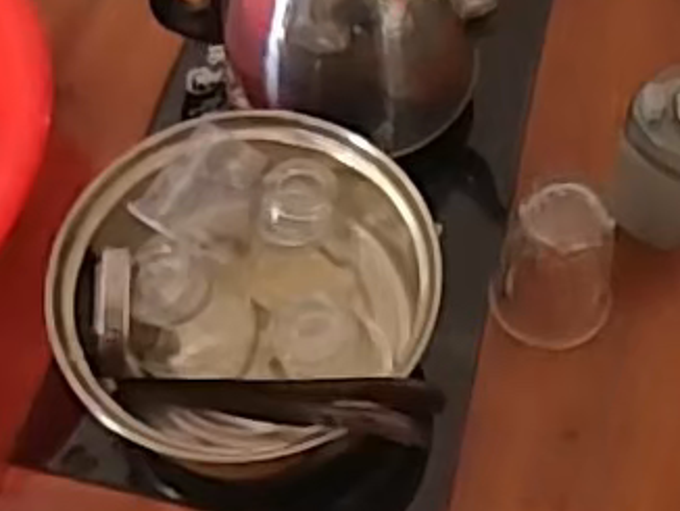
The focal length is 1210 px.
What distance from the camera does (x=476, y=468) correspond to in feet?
1.82

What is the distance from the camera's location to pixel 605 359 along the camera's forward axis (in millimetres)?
583

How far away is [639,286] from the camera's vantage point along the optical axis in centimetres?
60.7

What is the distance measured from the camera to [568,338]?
58.7 centimetres

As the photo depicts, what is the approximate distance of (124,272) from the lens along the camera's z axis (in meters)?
0.52

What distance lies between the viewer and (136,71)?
2.274 feet

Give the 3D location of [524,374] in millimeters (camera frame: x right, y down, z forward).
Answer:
(88, 57, 581)

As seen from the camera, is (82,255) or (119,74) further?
(119,74)

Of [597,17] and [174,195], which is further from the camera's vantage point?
[597,17]

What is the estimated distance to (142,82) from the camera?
68.9cm

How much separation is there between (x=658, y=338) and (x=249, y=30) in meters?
0.25

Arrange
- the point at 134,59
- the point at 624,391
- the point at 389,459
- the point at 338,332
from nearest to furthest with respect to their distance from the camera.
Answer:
the point at 338,332 < the point at 624,391 < the point at 389,459 < the point at 134,59

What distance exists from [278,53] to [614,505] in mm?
266

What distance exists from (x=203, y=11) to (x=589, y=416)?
0.28 metres

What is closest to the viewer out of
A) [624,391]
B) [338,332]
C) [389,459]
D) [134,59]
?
[338,332]

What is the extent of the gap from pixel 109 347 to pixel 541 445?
0.656 ft

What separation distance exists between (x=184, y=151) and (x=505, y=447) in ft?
0.65

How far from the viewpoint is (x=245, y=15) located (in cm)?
58.7

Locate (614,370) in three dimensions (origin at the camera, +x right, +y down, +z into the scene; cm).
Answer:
(13.1, 5.5, 57.9)

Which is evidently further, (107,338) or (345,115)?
(345,115)

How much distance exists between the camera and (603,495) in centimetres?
54.5

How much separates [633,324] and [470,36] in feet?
0.54

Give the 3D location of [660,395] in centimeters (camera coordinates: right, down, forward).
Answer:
(15.1, 6.6, 57.2)
